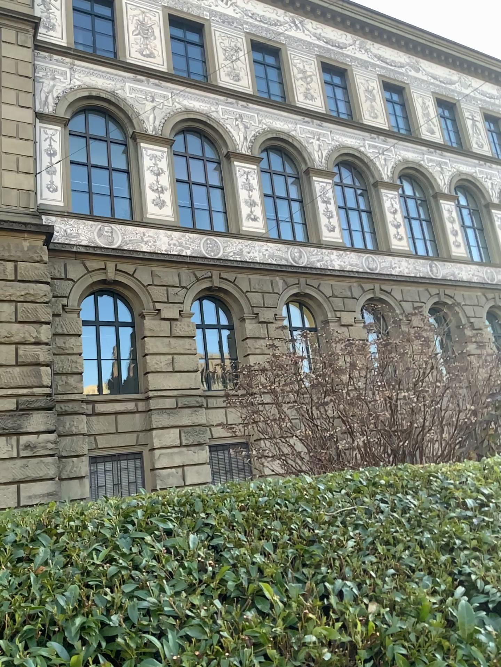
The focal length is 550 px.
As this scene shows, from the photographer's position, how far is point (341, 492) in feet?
7.16

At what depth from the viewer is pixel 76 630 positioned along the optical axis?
1.26m

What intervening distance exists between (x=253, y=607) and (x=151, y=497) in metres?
0.77

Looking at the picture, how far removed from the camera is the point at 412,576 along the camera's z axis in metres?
1.61

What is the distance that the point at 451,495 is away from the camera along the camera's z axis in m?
2.19

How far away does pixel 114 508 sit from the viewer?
187 cm

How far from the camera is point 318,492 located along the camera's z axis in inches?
85.6

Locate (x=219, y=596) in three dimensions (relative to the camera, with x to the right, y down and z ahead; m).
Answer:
(-0.08, 0.70, 1.43)

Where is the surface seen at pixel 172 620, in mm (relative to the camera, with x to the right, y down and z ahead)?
(-182, 694, 1308)

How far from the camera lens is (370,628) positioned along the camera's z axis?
1.37 metres

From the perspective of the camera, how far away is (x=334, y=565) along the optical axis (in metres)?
1.65

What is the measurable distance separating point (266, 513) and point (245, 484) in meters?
0.35

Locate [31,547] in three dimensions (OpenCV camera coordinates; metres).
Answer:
(-0.60, 0.61, 1.53)

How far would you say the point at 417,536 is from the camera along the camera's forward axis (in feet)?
6.02
